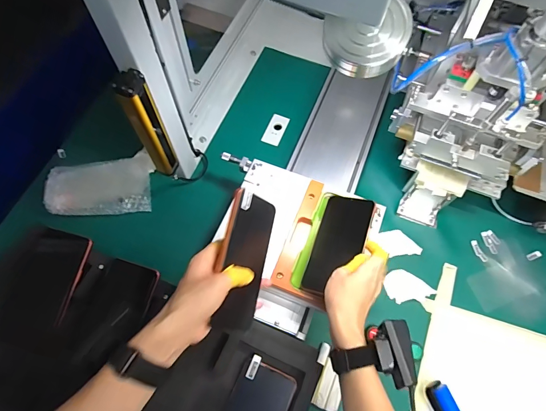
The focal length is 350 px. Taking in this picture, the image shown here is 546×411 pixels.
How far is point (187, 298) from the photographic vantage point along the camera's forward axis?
0.354m

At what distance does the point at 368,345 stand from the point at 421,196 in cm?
39.6

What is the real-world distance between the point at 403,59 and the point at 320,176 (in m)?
0.246

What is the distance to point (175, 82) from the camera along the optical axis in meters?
0.583

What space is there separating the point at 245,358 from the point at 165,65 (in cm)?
43.8

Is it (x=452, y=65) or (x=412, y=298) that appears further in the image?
(x=412, y=298)

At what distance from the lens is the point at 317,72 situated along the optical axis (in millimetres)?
788

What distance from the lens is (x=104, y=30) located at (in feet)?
1.308

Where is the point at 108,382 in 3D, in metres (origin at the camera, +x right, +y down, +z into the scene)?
(-0.150, 0.161, 0.320)

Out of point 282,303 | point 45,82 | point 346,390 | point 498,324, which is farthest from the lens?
point 45,82

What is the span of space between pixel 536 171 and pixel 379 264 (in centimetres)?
35.1

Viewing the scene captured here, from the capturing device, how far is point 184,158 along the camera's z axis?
0.654 metres

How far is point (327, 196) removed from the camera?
1.836 ft

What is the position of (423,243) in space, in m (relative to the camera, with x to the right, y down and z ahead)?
(0.288, 0.073, 0.661)

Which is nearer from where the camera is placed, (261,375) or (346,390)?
(346,390)

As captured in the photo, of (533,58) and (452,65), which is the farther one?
(452,65)

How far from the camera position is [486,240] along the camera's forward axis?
0.660 meters

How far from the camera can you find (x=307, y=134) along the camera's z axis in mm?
667

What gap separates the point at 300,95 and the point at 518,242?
52.8 cm

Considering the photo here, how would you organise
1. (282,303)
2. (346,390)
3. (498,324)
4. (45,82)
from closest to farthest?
(346,390), (282,303), (498,324), (45,82)

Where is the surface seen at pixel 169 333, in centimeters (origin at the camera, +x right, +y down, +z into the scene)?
(-10.1, 12.6, 34.4)

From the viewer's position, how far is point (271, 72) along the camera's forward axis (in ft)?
2.620

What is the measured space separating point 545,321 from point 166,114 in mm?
751
